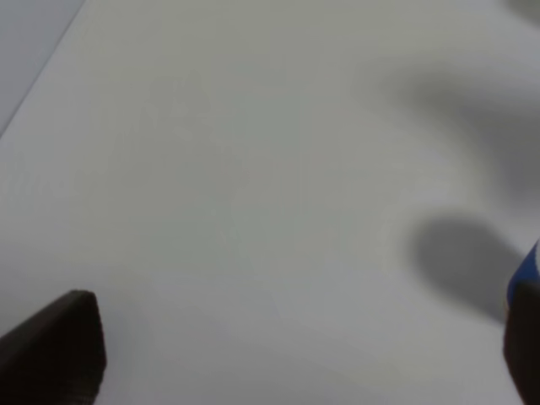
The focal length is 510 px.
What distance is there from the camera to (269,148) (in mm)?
451

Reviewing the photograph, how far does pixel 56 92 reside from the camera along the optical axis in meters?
0.48

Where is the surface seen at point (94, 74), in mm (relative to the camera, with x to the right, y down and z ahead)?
(-169, -120, 498)

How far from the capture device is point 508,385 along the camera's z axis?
33.1cm

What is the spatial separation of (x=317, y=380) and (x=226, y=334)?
0.215 feet

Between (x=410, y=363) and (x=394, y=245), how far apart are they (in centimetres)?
9.3

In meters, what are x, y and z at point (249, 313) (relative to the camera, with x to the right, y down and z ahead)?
(-0.014, 0.078, 0.352)

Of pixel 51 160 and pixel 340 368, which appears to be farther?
pixel 51 160

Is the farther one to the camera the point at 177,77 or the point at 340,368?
the point at 177,77

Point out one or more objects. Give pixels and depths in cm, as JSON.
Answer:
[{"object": "blue cup", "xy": [524, 272], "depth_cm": 33.7}]

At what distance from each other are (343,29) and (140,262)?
339 mm

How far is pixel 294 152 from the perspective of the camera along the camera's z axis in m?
0.45

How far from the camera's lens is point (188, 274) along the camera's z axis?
368 mm

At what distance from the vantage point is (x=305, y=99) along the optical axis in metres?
0.49

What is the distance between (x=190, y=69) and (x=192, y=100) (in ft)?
0.14

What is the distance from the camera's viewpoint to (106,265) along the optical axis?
36.9 centimetres

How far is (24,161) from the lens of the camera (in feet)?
1.41
